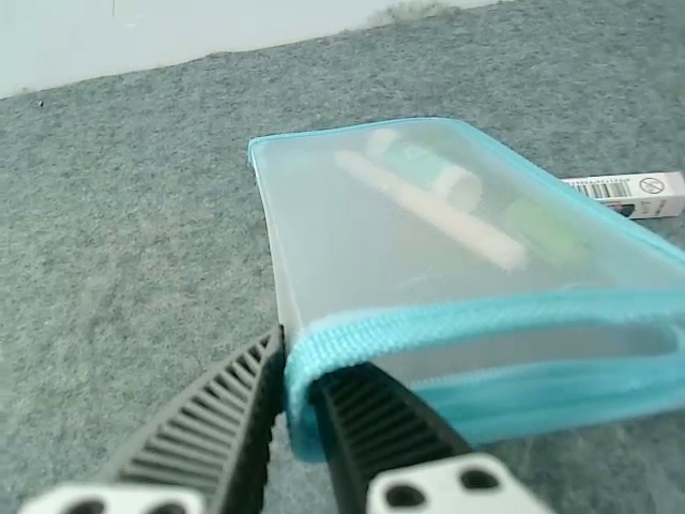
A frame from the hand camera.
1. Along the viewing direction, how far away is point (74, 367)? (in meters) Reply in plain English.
0.218 m from the camera.
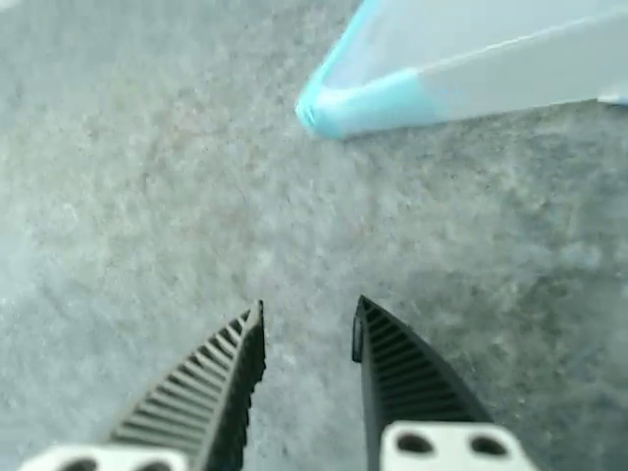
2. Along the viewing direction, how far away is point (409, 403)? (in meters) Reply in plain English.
0.087 m from the camera.
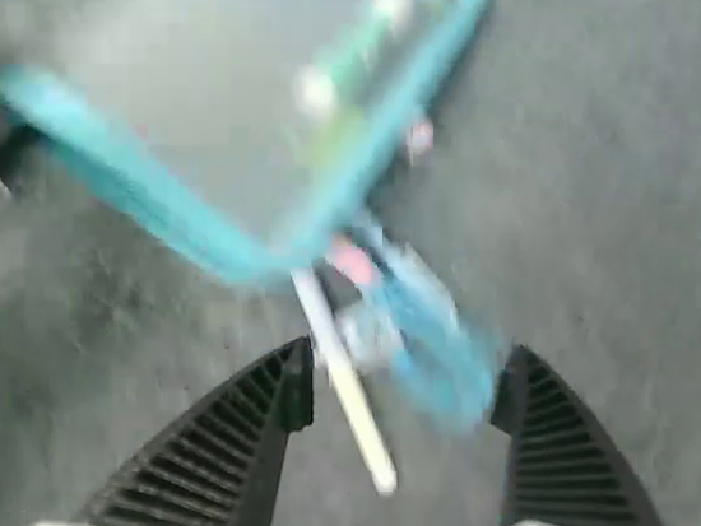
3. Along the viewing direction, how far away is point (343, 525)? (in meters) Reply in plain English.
0.292 m from the camera.
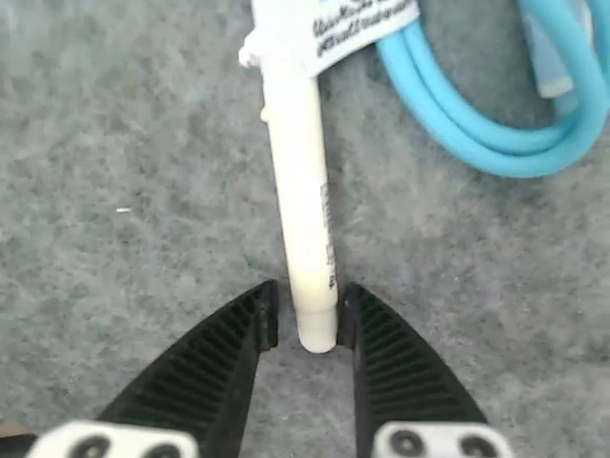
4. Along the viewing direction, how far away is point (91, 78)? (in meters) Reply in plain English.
0.101 m from the camera.
